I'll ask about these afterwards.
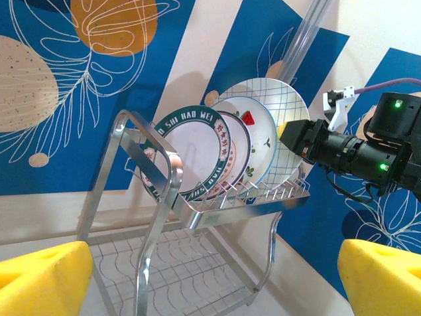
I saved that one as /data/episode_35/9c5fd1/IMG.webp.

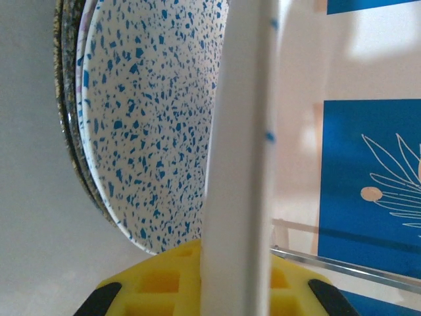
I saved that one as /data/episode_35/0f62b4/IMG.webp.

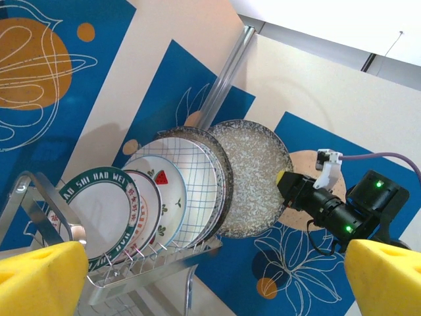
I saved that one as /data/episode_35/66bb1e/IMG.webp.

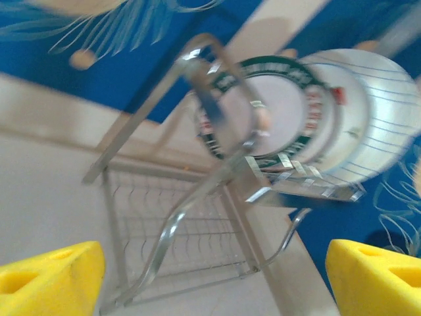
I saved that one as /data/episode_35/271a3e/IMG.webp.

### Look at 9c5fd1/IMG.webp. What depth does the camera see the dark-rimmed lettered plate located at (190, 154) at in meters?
0.447 meters

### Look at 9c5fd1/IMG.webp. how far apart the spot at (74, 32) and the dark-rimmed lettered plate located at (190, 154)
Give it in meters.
0.296 meters

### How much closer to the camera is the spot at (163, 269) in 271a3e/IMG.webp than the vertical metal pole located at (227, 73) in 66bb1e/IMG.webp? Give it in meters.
0.341 meters

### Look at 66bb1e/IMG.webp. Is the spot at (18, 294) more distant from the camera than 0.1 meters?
No

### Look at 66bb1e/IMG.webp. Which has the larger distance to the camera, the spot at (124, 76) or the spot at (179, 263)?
The spot at (124, 76)

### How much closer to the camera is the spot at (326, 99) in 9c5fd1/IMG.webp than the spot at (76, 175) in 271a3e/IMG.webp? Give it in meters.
0.116 meters

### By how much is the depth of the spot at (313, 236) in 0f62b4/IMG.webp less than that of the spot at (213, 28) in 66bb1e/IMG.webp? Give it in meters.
0.145 meters

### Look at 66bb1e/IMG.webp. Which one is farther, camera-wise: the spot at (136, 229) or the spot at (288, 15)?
The spot at (288, 15)

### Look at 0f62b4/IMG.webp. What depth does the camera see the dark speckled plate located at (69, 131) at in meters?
0.135 meters

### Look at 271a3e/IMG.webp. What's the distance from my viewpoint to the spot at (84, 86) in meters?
0.496 meters

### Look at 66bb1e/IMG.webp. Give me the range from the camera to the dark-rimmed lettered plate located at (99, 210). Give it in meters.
0.438 meters

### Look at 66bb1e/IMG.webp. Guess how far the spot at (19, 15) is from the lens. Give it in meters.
0.405 meters

